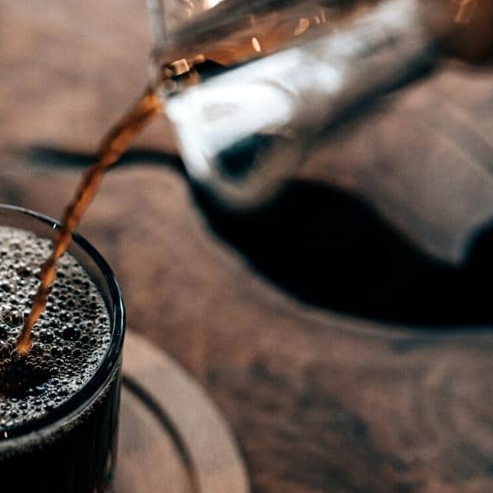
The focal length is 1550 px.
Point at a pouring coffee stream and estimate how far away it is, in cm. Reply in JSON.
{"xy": [83, 201], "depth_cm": 43.9}
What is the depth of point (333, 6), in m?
0.523
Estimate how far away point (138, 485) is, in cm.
45.1
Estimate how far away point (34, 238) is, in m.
0.430
